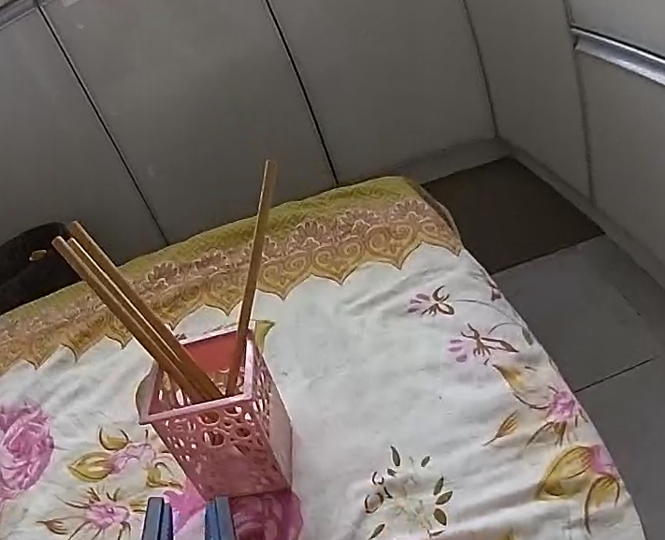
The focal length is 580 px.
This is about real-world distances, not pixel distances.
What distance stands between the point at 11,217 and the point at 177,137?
16.30 inches

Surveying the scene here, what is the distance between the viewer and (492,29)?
3.572 feet

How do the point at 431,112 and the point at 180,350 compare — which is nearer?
the point at 180,350

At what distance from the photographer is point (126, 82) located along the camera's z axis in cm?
107.0

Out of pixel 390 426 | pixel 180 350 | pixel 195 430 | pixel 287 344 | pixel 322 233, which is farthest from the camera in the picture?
pixel 322 233

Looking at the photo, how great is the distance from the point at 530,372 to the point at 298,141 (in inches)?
35.15

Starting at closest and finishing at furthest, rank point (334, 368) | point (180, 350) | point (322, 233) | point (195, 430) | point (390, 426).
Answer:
point (195, 430)
point (180, 350)
point (390, 426)
point (334, 368)
point (322, 233)

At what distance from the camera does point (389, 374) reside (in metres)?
0.465

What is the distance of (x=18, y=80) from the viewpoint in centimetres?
100.2

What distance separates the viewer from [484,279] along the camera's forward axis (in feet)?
1.786

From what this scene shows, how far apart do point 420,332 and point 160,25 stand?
853mm

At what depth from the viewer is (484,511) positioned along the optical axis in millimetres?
339

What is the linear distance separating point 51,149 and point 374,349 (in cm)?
91.6

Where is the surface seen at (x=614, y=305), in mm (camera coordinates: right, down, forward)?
(487, 38, 903)

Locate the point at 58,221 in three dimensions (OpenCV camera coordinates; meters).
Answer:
(-0.594, -0.123, 1.172)

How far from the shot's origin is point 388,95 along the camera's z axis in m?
1.218

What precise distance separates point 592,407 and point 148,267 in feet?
2.097

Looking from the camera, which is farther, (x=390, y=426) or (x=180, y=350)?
(x=390, y=426)

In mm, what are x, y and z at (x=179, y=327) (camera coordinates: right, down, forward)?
(-162, 60, 594)

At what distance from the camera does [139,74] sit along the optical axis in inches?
42.03

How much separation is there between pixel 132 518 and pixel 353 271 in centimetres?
32.2

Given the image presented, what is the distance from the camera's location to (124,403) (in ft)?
1.687

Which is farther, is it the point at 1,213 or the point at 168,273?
the point at 1,213
